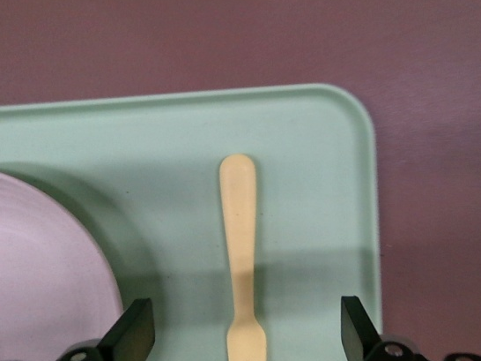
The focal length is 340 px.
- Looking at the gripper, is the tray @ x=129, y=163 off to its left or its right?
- left
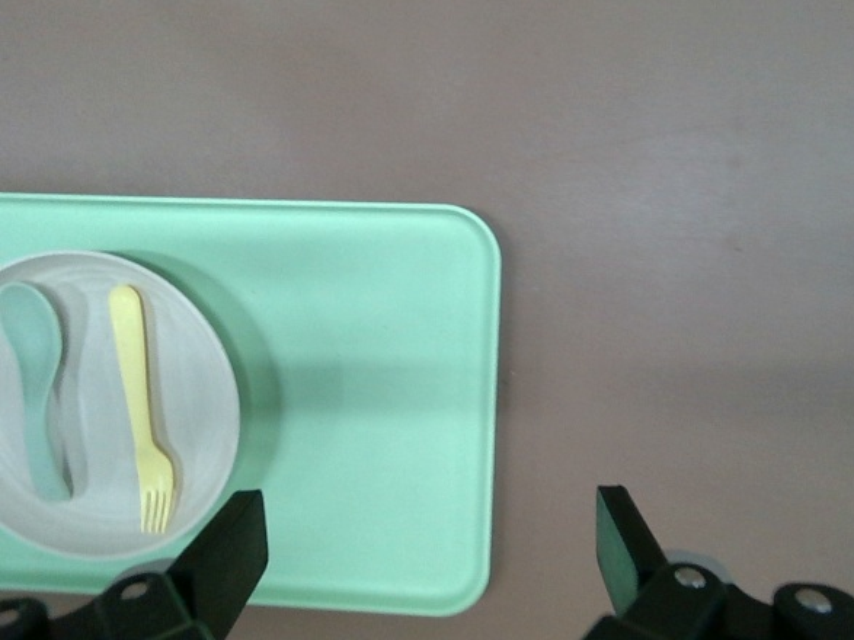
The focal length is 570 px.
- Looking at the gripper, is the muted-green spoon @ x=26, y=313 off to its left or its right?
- left
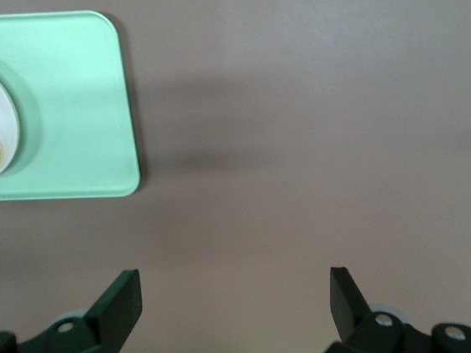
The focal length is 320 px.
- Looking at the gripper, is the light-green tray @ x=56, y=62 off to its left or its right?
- left
